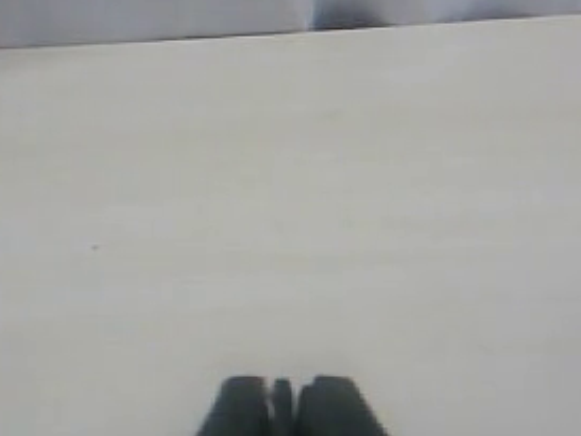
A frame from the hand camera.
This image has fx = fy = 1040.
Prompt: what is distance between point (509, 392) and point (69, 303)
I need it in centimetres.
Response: That's roughly 18.9 cm.

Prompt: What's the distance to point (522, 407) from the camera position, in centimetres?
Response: I'd say 38.3 cm.

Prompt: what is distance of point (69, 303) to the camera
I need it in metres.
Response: About 0.450 m from the camera.

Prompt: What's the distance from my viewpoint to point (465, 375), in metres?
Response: The depth is 0.398 m.

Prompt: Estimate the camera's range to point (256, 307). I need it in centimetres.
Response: That's 44.0 cm.

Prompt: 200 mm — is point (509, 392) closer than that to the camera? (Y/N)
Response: N.

